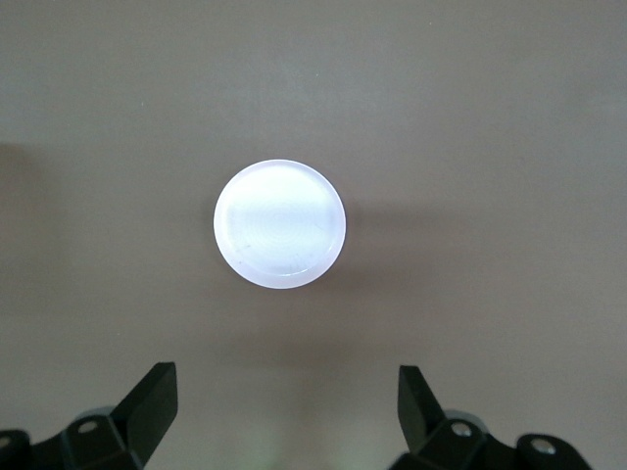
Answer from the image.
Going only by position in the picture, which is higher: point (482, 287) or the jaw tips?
Point (482, 287).
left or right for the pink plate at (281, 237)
Left.
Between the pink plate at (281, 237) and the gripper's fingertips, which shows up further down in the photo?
The gripper's fingertips.
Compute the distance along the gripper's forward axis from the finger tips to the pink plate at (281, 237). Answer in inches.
Approximately 15.6 inches.
